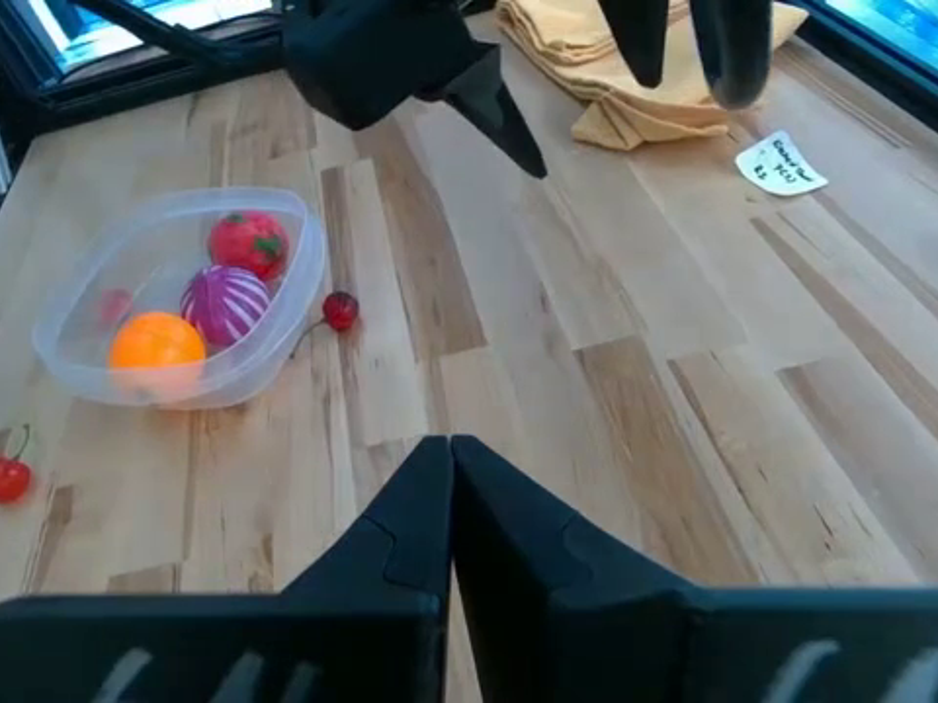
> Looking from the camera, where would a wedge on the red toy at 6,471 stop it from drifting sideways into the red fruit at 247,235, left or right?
right
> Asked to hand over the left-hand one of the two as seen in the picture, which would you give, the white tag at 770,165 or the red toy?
the red toy
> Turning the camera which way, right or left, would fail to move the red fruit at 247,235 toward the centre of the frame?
right
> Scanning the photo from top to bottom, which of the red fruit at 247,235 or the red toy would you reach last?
the red toy
